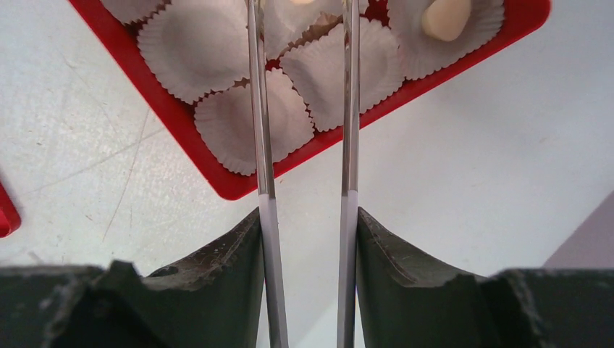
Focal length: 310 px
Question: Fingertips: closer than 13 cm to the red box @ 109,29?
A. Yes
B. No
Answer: B

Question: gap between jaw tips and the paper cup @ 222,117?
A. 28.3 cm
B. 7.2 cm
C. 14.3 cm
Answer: C

